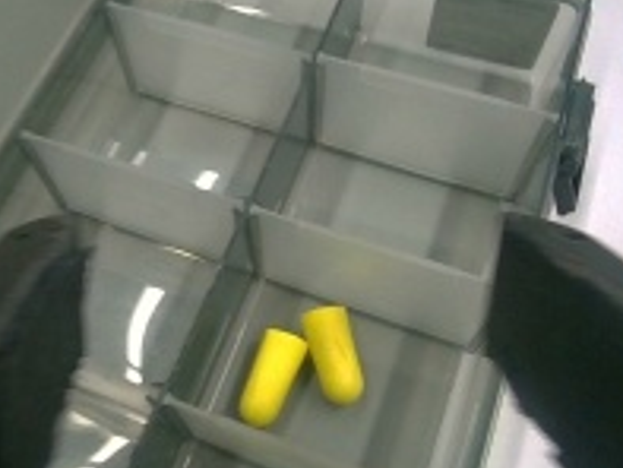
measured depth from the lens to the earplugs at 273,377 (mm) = 176
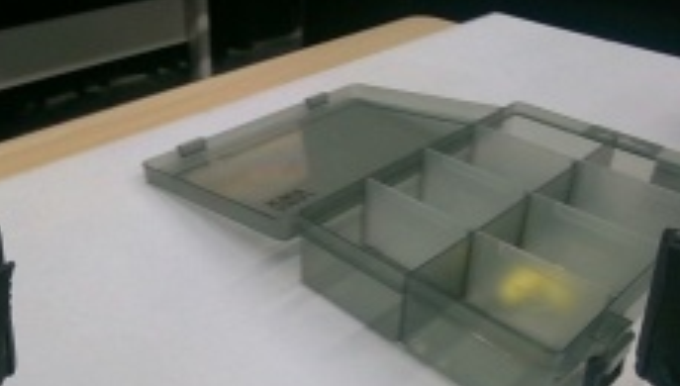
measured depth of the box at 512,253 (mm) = 284
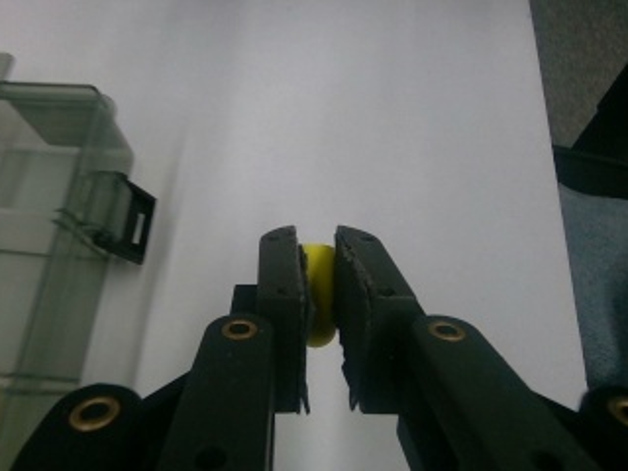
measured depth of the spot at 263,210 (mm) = 175
